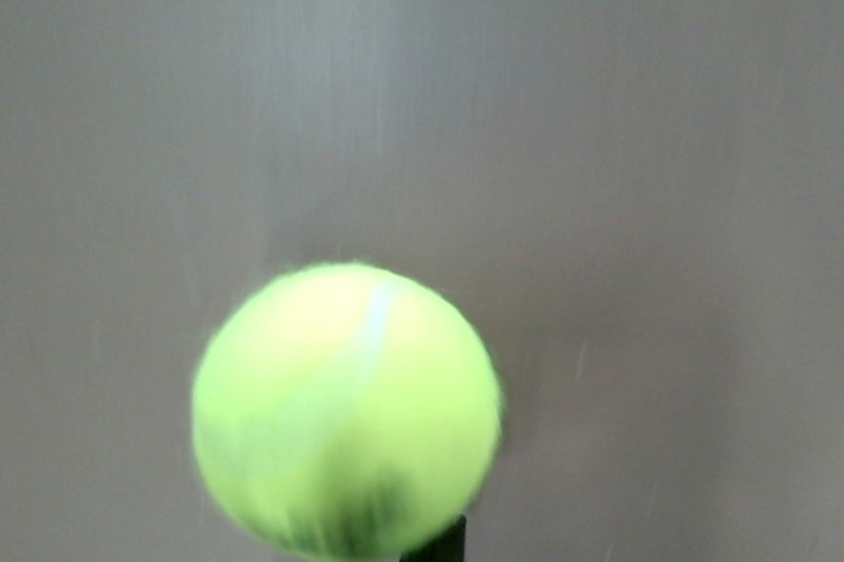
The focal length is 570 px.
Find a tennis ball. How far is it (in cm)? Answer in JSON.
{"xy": [347, 396], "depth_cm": 13.5}
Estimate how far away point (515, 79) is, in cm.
15.6
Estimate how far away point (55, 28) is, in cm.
14.8
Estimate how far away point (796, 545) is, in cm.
18.3
